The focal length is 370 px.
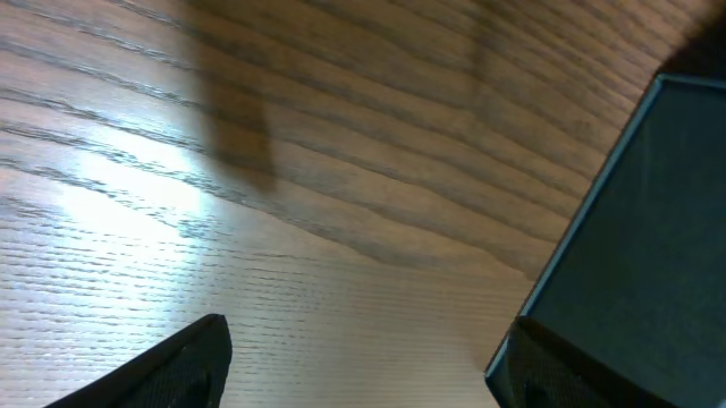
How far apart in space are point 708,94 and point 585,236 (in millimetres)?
70

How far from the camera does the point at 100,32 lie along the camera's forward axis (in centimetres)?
9.6

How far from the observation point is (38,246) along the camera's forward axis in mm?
117

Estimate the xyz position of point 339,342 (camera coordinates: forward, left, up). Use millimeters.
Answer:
(175, 12, -66)

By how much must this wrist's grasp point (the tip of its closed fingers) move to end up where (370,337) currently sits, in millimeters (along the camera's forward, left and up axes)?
(83, -3, -31)

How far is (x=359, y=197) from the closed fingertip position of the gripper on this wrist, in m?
0.058

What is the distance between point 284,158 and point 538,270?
141mm

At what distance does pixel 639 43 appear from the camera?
141 mm

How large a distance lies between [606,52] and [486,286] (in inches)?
4.44

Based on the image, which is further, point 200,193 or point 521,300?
point 521,300

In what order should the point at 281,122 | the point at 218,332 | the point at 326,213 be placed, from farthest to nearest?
the point at 326,213, the point at 281,122, the point at 218,332

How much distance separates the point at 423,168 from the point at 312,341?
94 millimetres

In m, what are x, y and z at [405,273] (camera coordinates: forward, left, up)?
(0.165, -0.018, -0.031)

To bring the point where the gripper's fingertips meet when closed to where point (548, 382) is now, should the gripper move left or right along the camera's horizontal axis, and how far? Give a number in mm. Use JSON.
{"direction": "right", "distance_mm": 38}

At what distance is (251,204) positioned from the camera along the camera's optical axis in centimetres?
13.0

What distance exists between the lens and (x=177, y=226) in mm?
126

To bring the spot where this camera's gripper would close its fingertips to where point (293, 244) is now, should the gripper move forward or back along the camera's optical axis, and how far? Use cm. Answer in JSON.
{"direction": "forward", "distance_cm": 4.7}

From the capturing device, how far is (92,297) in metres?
0.130

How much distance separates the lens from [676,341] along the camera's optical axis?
13.2 cm

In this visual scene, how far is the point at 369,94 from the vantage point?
0.402ft

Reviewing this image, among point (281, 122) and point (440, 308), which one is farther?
point (440, 308)

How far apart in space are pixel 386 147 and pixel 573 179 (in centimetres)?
9.2

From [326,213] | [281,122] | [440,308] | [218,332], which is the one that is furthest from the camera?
[440,308]

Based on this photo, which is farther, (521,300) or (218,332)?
(521,300)

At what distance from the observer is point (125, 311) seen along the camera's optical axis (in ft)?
0.447

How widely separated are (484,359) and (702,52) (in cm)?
18.0

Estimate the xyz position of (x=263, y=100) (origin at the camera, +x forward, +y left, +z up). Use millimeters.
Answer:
(115, 32, 33)
